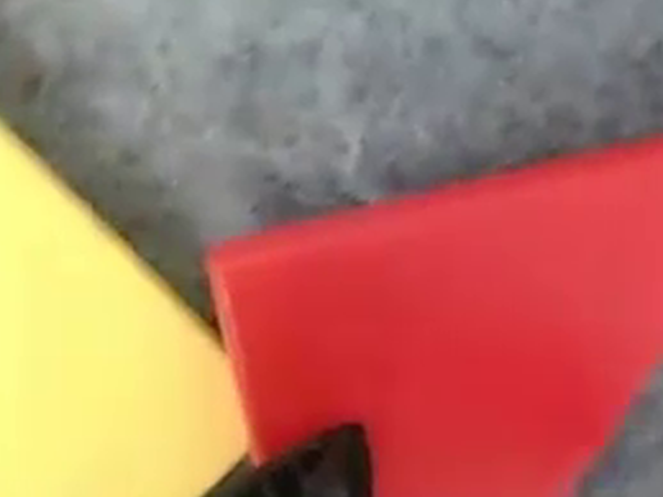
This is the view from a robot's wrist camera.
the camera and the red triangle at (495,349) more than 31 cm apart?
no
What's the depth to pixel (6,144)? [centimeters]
Pixel (6,144) sits about 12.4 cm away.
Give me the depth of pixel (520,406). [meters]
About 0.128 m.
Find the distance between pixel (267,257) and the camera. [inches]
4.5 in from the camera.
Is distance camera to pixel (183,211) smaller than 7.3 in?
yes
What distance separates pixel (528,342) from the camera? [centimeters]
That's 12.5 cm.
